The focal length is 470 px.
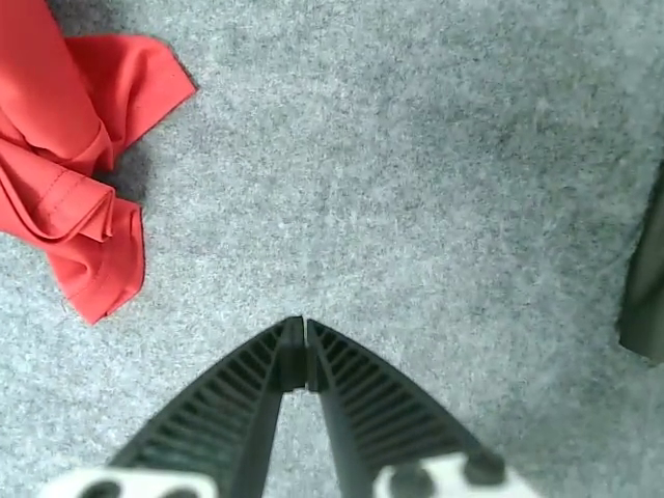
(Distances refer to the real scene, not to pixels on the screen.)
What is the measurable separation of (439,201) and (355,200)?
4.2cm

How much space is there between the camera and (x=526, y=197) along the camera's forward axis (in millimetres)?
230

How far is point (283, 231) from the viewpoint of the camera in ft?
0.779

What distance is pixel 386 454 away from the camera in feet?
0.267

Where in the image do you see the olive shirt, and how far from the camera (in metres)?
[648, 269], 0.233 metres

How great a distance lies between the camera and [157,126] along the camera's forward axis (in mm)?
231

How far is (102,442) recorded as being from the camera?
0.875ft

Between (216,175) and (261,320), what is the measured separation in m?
0.078

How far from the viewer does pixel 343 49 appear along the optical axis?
0.219 m

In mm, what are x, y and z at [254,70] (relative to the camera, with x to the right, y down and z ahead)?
(-36, -86, 223)

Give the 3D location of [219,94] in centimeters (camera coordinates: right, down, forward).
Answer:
(-5.3, -7.5, 22.6)

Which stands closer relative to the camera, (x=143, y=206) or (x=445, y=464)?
(x=445, y=464)

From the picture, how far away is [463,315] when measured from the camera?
242mm

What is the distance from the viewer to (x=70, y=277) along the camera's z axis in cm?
22.3

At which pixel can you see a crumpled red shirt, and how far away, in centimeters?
(67, 157), 19.8 centimeters

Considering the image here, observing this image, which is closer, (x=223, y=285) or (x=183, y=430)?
(x=183, y=430)

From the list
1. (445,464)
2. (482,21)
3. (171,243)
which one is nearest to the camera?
(445,464)

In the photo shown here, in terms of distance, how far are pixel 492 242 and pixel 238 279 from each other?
5.15 inches

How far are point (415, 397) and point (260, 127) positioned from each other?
0.168m
